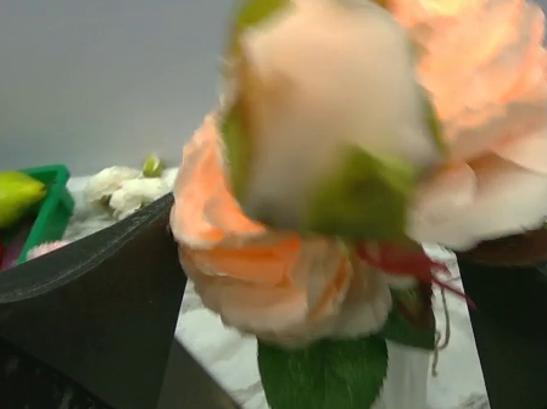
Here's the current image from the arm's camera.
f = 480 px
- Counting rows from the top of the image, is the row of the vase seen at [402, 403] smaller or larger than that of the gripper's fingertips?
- Larger.
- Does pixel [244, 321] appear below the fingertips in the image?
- Yes.
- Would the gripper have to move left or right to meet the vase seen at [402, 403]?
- Right.
